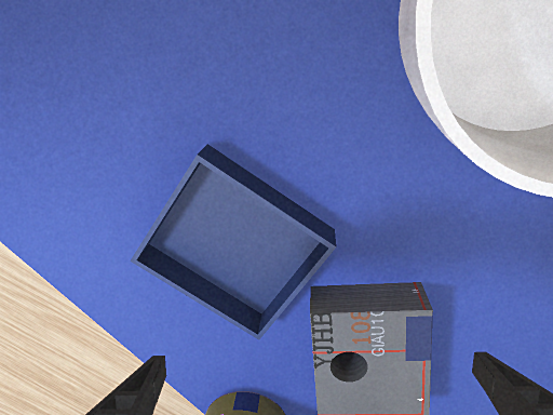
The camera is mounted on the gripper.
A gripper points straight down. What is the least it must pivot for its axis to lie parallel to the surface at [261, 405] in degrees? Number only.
0

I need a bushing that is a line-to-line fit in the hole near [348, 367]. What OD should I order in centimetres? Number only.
1.9

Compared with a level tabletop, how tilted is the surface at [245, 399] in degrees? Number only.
90

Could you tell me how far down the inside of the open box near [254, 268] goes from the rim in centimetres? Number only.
1.9

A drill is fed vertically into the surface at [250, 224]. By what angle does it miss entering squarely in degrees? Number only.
0

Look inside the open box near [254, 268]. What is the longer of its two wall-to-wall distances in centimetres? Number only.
7.4

